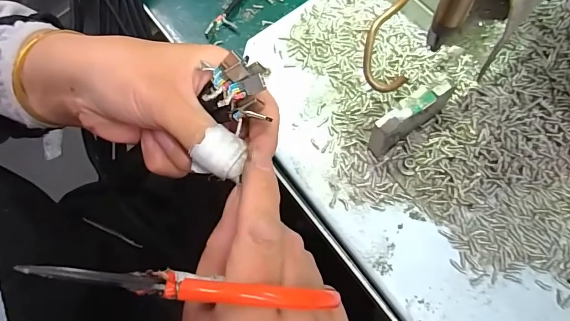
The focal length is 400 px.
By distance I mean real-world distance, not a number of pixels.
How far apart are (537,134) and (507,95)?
1.15 inches

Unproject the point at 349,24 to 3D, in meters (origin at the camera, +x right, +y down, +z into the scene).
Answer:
(0.045, -0.097, 0.278)

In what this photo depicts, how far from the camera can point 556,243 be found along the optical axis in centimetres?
22.2

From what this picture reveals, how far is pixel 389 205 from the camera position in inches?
9.32

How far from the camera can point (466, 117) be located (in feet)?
0.790

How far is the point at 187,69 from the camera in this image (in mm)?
198

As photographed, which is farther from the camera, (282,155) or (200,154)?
(282,155)

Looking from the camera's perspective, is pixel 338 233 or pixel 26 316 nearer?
pixel 26 316

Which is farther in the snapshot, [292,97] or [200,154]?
[292,97]

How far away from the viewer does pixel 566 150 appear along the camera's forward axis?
236 mm

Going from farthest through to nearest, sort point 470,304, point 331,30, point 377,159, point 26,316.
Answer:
point 331,30, point 377,159, point 470,304, point 26,316

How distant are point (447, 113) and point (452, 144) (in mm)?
20

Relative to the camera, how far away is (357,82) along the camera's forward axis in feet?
0.864

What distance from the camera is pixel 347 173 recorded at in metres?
0.245

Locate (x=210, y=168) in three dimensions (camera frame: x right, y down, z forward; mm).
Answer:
(-34, 4, 184)

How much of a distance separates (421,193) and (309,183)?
0.066 m

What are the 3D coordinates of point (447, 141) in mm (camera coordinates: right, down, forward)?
(97, -12, 236)

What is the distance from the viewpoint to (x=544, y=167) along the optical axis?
0.767ft

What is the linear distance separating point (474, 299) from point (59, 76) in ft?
0.809

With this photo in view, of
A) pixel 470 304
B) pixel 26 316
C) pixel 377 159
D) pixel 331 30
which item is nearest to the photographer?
pixel 26 316

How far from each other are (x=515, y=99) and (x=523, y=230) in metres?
0.080

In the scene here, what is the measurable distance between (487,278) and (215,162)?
0.160 metres

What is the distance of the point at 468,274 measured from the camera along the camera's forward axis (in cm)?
22.2
